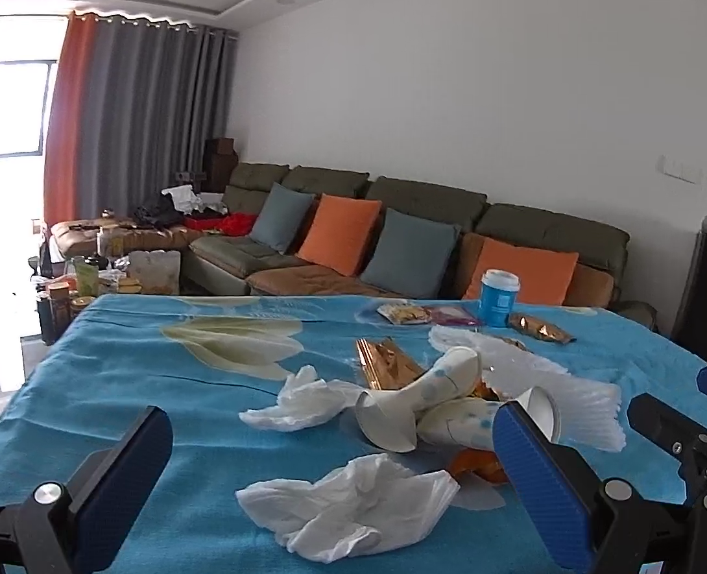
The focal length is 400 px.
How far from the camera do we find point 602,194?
160.2 cm

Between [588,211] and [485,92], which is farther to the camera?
[485,92]

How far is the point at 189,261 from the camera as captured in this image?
2328mm

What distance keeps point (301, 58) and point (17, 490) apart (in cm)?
350.4

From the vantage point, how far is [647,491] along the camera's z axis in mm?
219

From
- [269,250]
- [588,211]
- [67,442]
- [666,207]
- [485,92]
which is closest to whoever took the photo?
[67,442]

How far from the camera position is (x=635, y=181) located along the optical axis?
1.48 meters

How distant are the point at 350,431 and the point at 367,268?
169.5 cm

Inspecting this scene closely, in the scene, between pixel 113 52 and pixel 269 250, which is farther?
pixel 113 52

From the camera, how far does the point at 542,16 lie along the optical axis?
5.317 ft

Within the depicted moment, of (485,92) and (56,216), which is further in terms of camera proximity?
(56,216)

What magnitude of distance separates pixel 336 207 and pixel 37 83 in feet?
10.47

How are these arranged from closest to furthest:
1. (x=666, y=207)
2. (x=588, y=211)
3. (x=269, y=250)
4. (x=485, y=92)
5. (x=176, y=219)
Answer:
(x=666, y=207), (x=588, y=211), (x=485, y=92), (x=269, y=250), (x=176, y=219)

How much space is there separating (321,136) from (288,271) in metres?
1.42

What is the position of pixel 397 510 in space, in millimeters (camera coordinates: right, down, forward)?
(27, 126, 200)

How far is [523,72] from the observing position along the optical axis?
5.841ft

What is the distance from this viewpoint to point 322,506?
18.7cm

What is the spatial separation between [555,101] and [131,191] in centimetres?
356.9

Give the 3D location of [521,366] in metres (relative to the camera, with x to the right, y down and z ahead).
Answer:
(0.125, 0.058, 0.273)

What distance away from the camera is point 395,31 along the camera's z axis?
2314mm

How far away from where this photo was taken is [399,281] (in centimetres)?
182.8

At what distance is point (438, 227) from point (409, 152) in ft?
2.53

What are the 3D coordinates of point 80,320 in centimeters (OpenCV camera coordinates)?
(-30.5, 3.6, 37.1)
